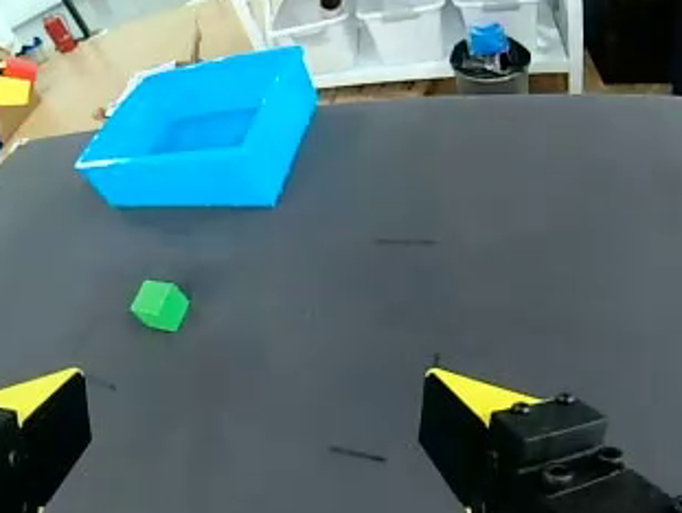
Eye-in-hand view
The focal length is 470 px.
* **measured depth of the blue plastic box near column 200, row 130:** 526 millimeters.
* **the surface at column 619, row 104 distance to camera:** 368 millimeters.
* **distance from camera to the green cube near column 161, row 301:** 340 millimeters.
* **the surface at column 555, row 163 z-depth:** 352 millimeters.
* **the surface at column 588, row 371 camera distance:** 248 millimeters.
